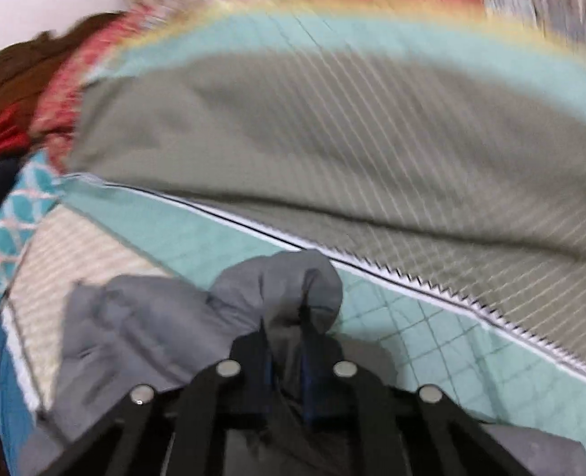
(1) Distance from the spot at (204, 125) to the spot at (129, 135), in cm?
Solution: 19.1 cm
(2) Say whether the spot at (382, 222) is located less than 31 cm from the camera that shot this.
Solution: yep
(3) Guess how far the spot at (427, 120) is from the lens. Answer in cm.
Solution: 21.5 cm
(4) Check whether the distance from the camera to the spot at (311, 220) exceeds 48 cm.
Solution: nope
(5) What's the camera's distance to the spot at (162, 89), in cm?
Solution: 38.1 cm
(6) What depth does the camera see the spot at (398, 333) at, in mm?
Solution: 207 mm
